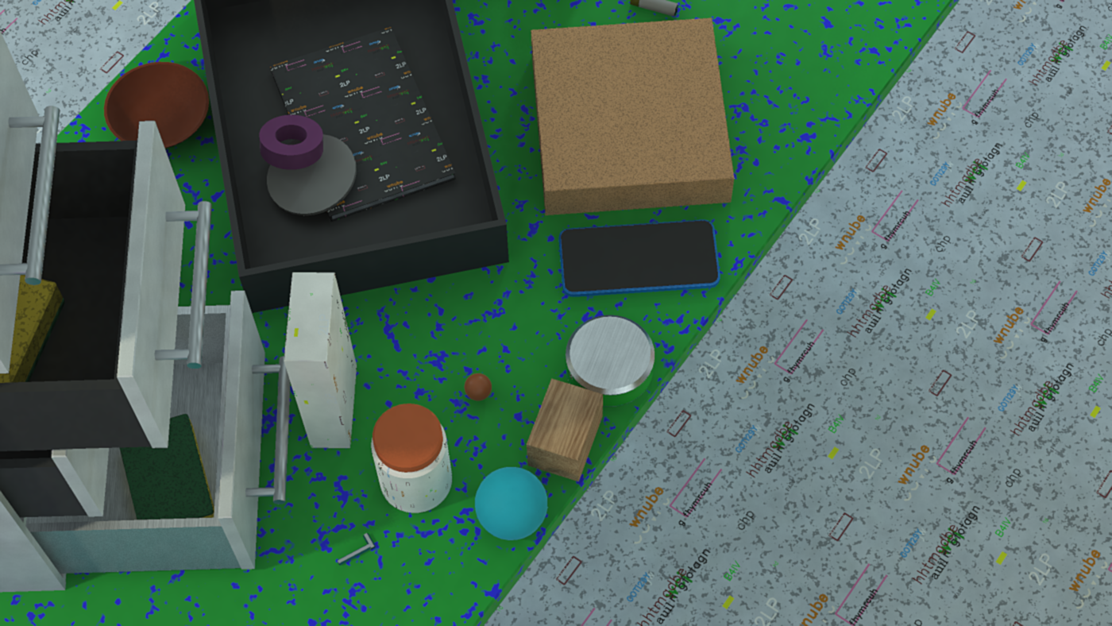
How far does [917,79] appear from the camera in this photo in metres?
3.032

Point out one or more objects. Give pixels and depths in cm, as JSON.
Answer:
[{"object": "ball", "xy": [477, 387], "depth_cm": 179.2}, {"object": "phone", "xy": [639, 258], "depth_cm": 187.4}]

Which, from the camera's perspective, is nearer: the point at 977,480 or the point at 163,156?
the point at 163,156

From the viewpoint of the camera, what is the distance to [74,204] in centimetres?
155.4

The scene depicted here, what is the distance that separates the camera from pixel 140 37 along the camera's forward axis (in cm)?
308.7

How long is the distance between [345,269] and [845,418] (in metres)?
1.142

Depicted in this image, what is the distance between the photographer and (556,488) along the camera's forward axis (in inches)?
69.68

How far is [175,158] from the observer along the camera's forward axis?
1.944 metres

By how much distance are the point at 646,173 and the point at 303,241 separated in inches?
13.77

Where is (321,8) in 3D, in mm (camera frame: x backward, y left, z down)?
(-2026, 252, -327)

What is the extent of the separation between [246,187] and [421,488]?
408 mm

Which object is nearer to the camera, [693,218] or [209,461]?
[209,461]

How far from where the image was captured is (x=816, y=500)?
269.9cm

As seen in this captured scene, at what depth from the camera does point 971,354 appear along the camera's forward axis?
280.4 centimetres

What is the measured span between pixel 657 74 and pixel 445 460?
483 mm

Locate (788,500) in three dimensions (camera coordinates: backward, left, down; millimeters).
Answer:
(-2700, -333, 269)

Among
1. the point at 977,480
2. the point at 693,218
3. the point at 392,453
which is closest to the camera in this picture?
the point at 392,453

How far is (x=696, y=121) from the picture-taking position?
190.1 centimetres
